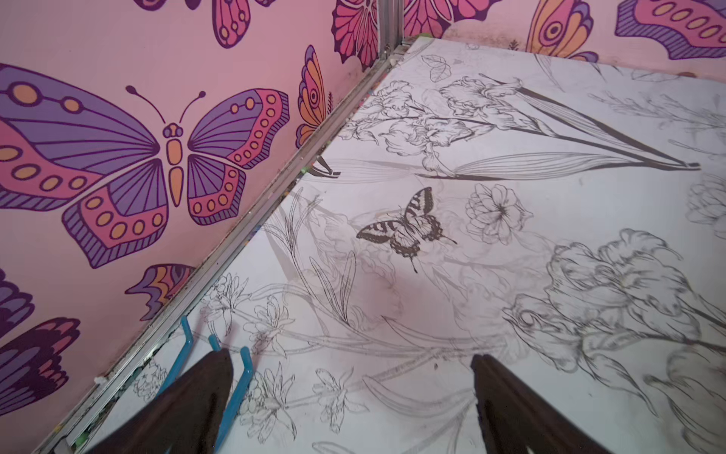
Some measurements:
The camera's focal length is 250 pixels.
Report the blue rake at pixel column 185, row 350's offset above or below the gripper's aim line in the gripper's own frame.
down 10.5 cm
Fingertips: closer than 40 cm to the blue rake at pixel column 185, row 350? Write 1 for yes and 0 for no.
1
